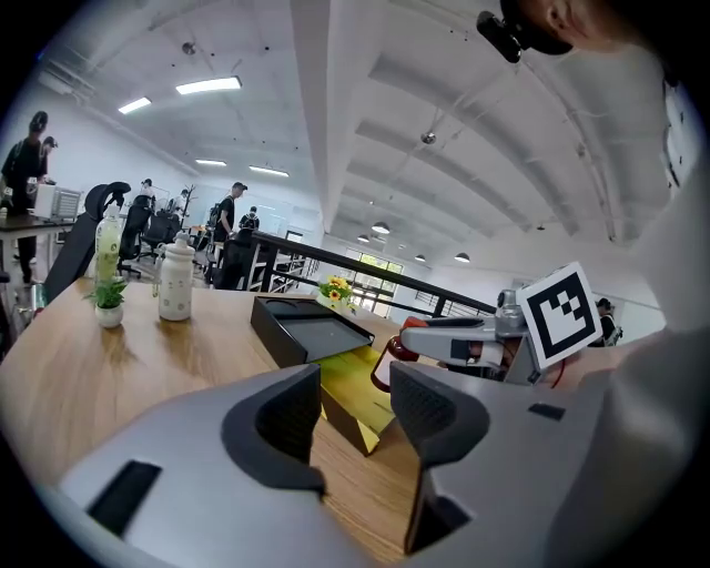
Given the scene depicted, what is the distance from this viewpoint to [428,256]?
225.49 inches

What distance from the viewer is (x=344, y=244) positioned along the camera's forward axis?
6.143m

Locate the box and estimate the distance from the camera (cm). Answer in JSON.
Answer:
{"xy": [353, 388], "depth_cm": 28.1}

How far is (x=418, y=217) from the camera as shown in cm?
501.2

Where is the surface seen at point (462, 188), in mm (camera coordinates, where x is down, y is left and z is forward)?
(-2240, -2474, 3195)

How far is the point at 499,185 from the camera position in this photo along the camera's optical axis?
2.612 meters

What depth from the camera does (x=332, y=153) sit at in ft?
6.158

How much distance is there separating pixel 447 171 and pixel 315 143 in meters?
2.848

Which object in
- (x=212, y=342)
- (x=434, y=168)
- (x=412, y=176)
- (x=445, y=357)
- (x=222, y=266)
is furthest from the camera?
(x=412, y=176)

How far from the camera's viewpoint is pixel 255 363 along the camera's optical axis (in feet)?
0.887

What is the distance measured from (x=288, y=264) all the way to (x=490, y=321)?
2333 mm

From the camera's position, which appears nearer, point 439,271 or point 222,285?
point 222,285

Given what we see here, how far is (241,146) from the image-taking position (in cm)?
334.3

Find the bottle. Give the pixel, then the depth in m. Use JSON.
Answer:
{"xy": [398, 353], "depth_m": 0.184}

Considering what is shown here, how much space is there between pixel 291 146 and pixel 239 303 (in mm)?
4744

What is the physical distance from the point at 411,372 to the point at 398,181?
4.812 m

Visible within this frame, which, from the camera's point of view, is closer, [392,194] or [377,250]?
[392,194]

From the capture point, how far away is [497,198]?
9.873ft

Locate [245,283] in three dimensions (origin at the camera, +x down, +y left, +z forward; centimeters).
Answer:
(-0.7, 77.4, 106.5)
